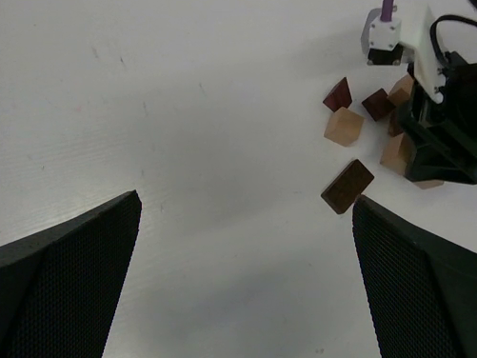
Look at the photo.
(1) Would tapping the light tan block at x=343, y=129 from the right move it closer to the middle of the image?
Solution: yes
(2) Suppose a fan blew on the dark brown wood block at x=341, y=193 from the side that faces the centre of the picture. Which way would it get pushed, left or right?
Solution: right
